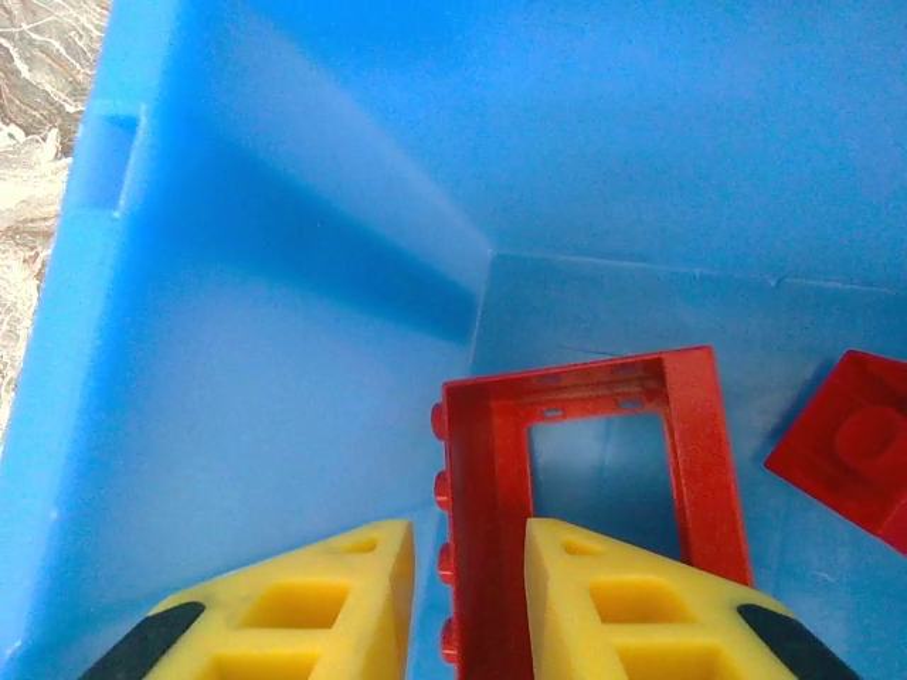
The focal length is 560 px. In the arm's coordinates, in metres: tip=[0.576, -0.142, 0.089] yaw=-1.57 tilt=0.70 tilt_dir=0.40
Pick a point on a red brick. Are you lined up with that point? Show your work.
Red brick: pixel (851, 439)
Spot straight below the gripper: (516, 524)
Error right in the image ≈ 0.068 m
Error up in the image ≈ 0.018 m
Image right, in the arm's axes = (cos(yaw), sin(yaw)) = (cos(-1.57), sin(-1.57)) = (0.001, -1.000)
Image up, in the arm's axes = (-sin(yaw), cos(yaw)) = (1.000, 0.001)
Move = error right × image right + error up × image up = 0.068 × (0.001, -1.000) + 0.018 × (1.000, 0.001) = (0.018, -0.068) m
Goal = tip + move = (0.576, -0.142) + (0.018, -0.068) = (0.594, -0.210) m
Length of the move = √(0.018² + (-0.068)²) = 0.070 m
Lined up (within 0.02 m)? 0.070 ≥ 0.02, so no
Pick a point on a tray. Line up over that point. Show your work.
Tray: pixel (255, 354)
Spot straight below the gripper: (516, 524)
Error right in the image ≈ -0.024 m
Error up in the image ≈ 0.030 m
Image right, in the arm's axes = (cos(yaw), sin(yaw)) = (cos(-1.57), sin(-1.57)) = (0.001, -1.000)
Image up, in the arm's axes = (-sin(yaw), cos(yaw)) = (1.000, 0.001)
Move = error right × image right + error up × image up = -0.024 × (0.001, -1.000) + 0.030 × (1.000, 0.001) = (0.030, 0.024) m
Goal = tip + move = (0.576, -0.142) + (0.030, 0.024) = (0.606, -0.118) m
Length of the move = √(0.030² + 0.024²) = 0.038 m
Lined up before the move (within 0.02 m)? 0.038 ≥ 0.02, so no
